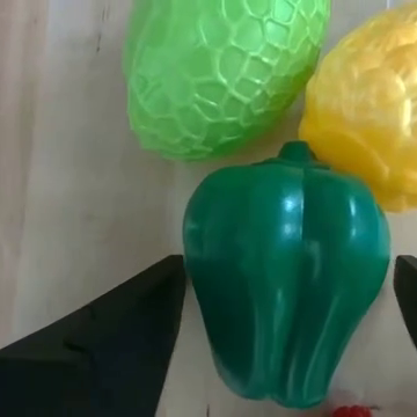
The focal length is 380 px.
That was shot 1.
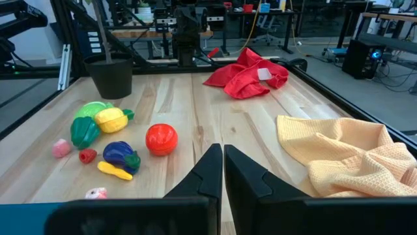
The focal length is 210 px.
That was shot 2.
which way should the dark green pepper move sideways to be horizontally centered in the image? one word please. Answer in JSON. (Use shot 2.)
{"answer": "right"}

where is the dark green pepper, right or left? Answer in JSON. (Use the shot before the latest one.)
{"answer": "right"}

